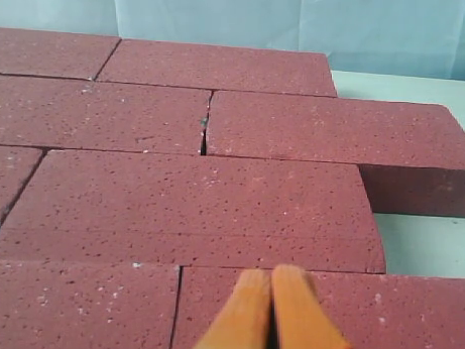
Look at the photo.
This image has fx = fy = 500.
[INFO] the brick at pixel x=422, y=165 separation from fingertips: 0.311 m
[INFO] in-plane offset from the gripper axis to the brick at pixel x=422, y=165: 0.122 m right, 0.064 m down
